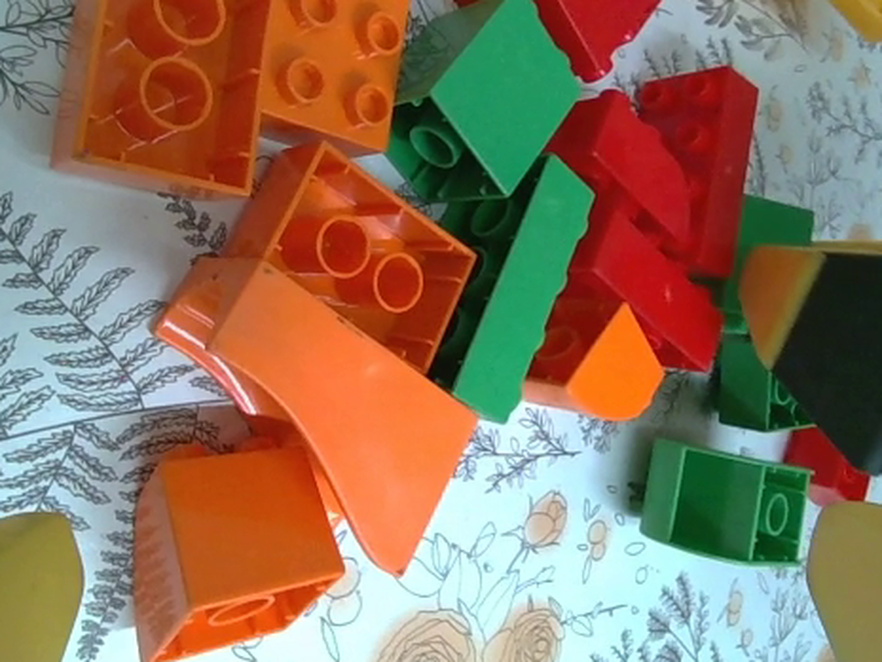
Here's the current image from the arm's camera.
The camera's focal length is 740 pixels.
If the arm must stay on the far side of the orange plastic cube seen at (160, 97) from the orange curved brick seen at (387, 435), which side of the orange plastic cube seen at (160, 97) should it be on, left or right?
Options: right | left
left
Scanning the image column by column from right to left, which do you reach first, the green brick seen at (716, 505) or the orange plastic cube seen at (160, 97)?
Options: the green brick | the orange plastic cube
the green brick
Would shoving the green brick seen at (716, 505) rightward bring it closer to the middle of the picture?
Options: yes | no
no
